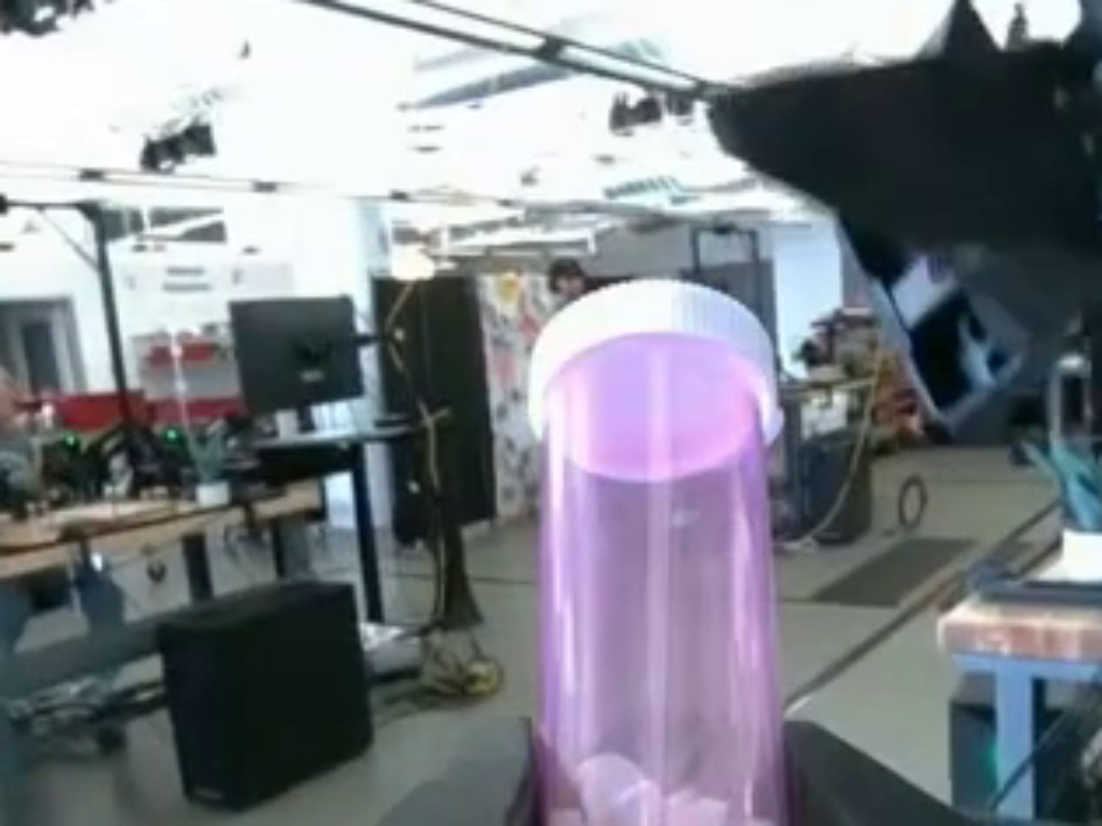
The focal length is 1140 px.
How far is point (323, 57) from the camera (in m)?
4.710
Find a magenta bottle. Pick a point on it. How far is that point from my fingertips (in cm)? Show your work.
Where the fingertips would meet: pixel (671, 778), depth ≈ 11.0 cm
Magenta bottle: pixel (659, 624), depth ≈ 9.9 cm
Forward = object depth − fingertip depth = 9.9 − 11.0 = -1.1 cm
Right of the fingertips ≈ -0.2 cm
Down from the fingertips ≈ -1.5 cm
Straight-line distance = √(forward² + right² + down²) = √((-1.1)² + (-0.2)² + (-1.5)²) = 1.9 cm
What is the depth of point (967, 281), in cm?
24.3
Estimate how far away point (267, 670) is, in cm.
342.4
